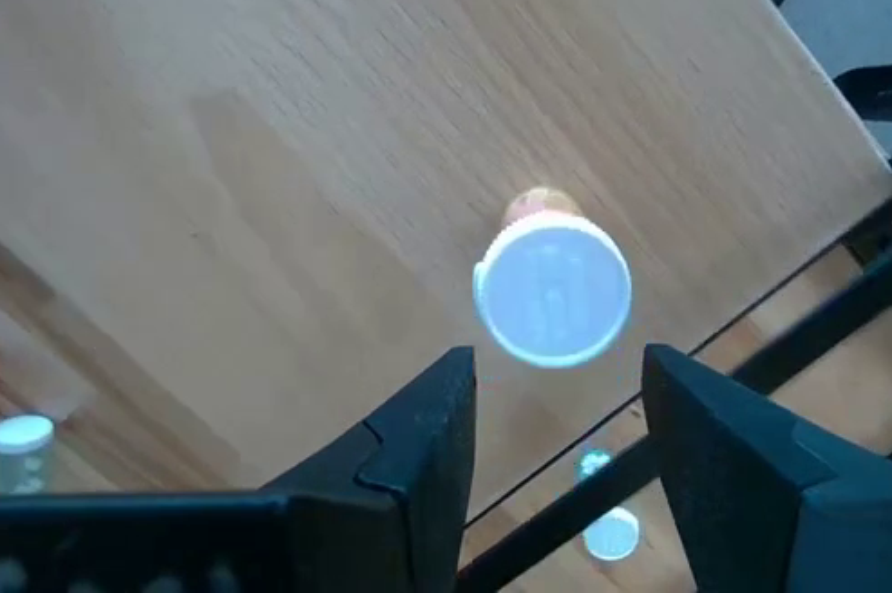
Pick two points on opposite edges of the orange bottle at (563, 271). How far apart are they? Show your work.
True span ≈ 2.6 cm
Opposite edges: (496, 342), (602, 231)
Apparent span = √((602 - 496)² + (342 - 231)²) = 153 px
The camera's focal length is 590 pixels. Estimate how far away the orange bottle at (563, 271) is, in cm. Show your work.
Distance = focal length × true span / apparent span = 590 × 2.6 / 153 = 10.0 cm
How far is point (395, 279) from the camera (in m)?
0.17
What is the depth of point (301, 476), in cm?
6.0
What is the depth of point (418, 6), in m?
0.15
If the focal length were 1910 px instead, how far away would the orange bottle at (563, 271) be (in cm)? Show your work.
Distance = focal length × true span / apparent span = 1910 × 2.6 / 153 = 32.5 cm
